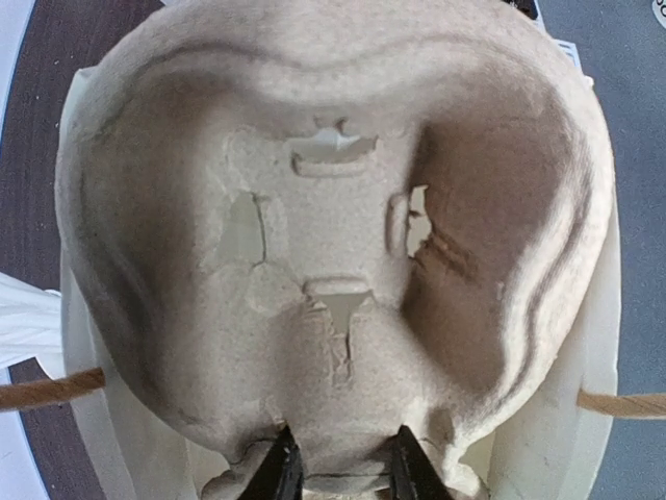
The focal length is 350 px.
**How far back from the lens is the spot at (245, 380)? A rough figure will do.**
4 in

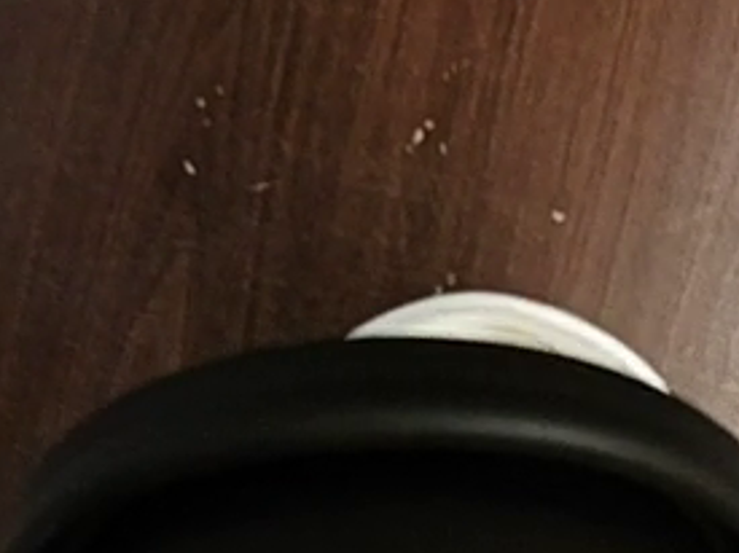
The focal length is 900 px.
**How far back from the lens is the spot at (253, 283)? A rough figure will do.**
11 in

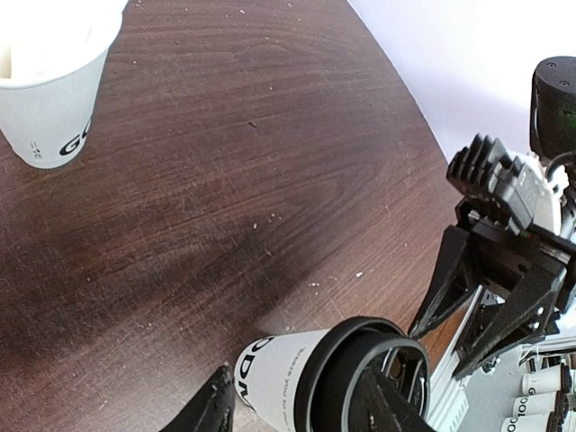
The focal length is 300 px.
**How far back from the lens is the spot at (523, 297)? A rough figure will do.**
5 in

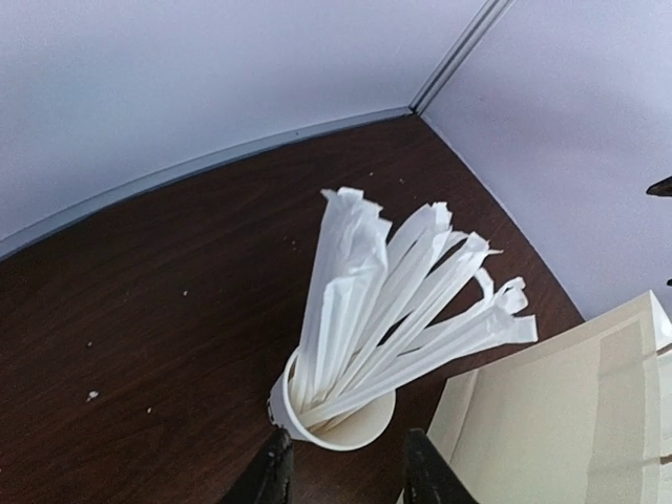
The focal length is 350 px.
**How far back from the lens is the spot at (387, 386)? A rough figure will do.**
8 in

